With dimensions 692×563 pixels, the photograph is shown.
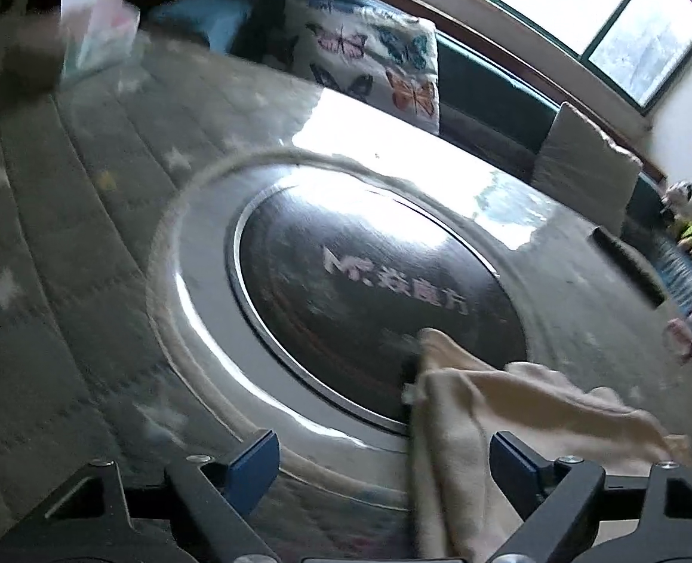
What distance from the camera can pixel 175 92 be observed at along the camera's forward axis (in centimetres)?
37.8

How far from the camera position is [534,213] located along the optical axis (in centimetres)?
56.0

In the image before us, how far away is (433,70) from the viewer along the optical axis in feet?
5.067

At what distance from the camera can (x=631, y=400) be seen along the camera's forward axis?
339 millimetres

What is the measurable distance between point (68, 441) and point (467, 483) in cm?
17.1

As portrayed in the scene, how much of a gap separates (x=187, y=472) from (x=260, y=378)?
0.389 feet

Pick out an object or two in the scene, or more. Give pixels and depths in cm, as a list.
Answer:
- dark round inset (357, 293): 28.5 cm
- tabletop (23, 293): 17.5 cm

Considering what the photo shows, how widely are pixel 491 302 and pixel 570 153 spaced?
6.034ft

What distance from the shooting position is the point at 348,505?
0.174 meters

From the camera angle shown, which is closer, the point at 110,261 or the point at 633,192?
the point at 110,261

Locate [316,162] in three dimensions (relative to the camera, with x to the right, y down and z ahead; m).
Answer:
(-0.027, -0.107, 0.389)

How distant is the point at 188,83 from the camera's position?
1.327 feet

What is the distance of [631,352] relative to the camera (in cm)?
41.0

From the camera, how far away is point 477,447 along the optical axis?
19.6cm

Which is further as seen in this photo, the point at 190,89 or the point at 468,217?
the point at 468,217

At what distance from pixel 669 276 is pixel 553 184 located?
82.8 centimetres

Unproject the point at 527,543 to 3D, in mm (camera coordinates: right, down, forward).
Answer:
(30, 44, 61)

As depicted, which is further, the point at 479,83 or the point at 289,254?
the point at 479,83
